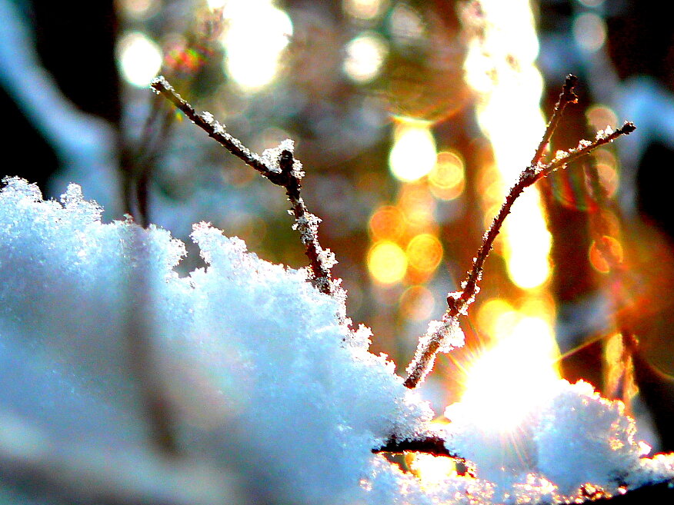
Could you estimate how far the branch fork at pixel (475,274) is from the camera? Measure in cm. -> Estimated at 10.3 cm.
